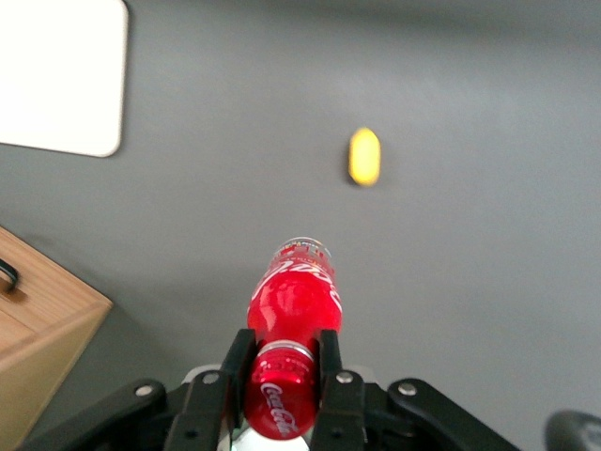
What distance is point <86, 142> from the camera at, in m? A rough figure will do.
around 0.63 meters

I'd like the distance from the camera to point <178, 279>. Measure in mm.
around 660 millimeters

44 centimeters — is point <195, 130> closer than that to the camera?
no

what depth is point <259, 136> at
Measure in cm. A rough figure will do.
around 62 centimeters

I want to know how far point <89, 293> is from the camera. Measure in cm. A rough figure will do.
around 64 centimeters

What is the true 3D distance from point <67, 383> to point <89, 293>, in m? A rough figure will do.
around 0.20 meters

